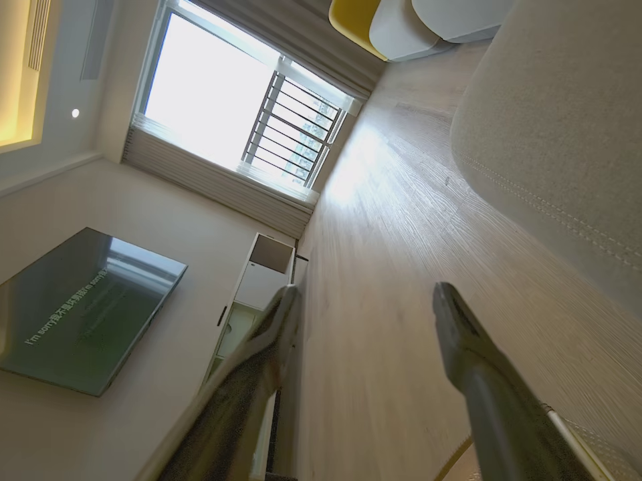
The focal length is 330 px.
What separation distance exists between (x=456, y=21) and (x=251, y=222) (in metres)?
3.012

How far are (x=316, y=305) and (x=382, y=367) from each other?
1063mm

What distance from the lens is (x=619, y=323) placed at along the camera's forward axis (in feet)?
1.456

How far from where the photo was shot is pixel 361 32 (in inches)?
101.41

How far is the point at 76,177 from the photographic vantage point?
319.0 cm

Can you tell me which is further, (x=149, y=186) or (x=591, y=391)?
(x=149, y=186)

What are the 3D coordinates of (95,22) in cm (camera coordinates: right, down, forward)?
(-187.2, -182.5, 294.8)

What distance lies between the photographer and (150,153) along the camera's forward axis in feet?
12.055

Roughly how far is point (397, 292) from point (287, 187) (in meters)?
2.849

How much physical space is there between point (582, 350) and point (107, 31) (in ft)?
13.241

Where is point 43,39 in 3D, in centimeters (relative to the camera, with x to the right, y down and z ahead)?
(-198.4, -144.7, 254.5)

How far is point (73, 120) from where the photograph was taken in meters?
3.252

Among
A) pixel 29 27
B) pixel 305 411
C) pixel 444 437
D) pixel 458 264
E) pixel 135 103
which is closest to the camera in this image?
pixel 444 437

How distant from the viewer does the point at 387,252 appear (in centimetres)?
139.7

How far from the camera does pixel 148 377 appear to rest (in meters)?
1.815

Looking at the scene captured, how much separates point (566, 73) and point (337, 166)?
342.1cm

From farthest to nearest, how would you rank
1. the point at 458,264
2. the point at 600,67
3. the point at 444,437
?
the point at 458,264 → the point at 444,437 → the point at 600,67

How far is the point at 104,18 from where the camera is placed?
3004 mm

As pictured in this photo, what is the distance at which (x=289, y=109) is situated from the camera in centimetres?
371.1

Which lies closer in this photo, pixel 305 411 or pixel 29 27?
pixel 305 411

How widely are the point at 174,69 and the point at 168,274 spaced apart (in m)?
2.310

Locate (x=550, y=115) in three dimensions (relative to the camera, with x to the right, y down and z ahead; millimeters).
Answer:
(179, -98, 240)

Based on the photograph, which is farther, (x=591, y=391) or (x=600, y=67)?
(x=591, y=391)
